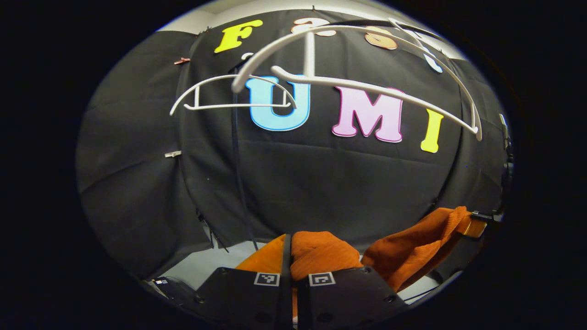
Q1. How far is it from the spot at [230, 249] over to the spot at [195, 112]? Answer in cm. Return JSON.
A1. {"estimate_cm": 123.8}

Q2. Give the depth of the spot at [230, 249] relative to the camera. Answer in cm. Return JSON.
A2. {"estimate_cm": 101.9}

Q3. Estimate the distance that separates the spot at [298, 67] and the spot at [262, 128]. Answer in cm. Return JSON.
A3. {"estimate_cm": 37.2}

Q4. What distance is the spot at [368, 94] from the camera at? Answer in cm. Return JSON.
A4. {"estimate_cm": 48.4}

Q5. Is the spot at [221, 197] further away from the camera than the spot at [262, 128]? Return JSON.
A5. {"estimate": true}

